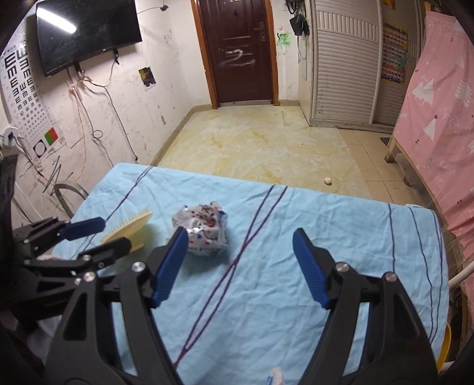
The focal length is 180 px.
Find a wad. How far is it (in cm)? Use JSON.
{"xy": [203, 232], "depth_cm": 16.0}
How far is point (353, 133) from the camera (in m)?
1.618
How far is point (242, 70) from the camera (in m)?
1.981
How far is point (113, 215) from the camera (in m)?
0.223
